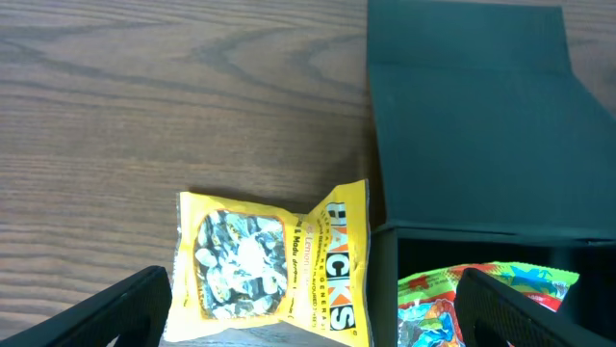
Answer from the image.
[request] Distance of the spot at pixel 539,251 from the lens?
a) 26 centimeters b) 17 centimeters
[reply] a
[request] Next, the distance between the spot at pixel 184,284 and the spot at pixel 269,127.
a) 10 centimeters b) 15 centimeters c) 6 centimeters d) 23 centimeters
[reply] b
[request] Which is farther out, the spot at pixel 269,127 or the spot at pixel 228,305?
a) the spot at pixel 269,127 b) the spot at pixel 228,305
[reply] a
[request] Depth of the spot at pixel 320,272 from the viewer?
a) 11 centimeters b) 22 centimeters c) 45 centimeters d) 5 centimeters
[reply] b
[request] The spot at pixel 285,127 or the spot at pixel 184,284, farther from camera?
a) the spot at pixel 184,284 b) the spot at pixel 285,127
[reply] b
